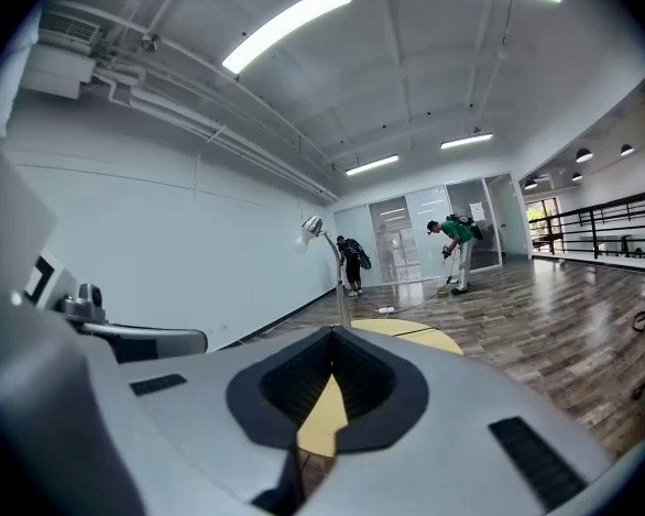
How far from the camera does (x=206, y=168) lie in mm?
2085

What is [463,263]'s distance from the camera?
252.4 centimetres

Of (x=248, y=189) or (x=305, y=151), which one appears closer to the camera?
(x=248, y=189)

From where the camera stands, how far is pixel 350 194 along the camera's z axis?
16.711 feet

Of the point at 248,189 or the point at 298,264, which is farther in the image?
the point at 298,264

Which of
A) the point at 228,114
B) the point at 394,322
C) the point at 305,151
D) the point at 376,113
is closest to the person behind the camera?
the point at 394,322

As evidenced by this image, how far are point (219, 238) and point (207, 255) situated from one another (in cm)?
33.3

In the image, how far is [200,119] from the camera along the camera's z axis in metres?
1.41

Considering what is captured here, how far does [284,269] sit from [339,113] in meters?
3.52

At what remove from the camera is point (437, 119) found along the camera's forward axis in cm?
261.1

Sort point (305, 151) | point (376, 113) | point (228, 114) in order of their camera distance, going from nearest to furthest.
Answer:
point (228, 114), point (376, 113), point (305, 151)

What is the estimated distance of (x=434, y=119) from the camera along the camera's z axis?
2.65 metres

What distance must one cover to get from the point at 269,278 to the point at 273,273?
0.15m

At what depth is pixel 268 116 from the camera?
2531mm

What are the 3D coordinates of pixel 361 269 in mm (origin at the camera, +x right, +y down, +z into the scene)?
(1198, 346, 5029)

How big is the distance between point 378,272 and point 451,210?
106.56 inches

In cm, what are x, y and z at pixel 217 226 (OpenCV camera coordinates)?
(-157.4, -45.6, 223.6)

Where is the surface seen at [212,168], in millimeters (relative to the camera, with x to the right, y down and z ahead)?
(-1771, -1394, 2185)

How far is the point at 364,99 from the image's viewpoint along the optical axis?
2.43 m

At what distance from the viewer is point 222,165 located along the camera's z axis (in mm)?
2342

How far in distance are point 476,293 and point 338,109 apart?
14.479 feet

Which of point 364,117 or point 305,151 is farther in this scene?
point 305,151

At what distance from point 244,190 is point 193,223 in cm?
116.8
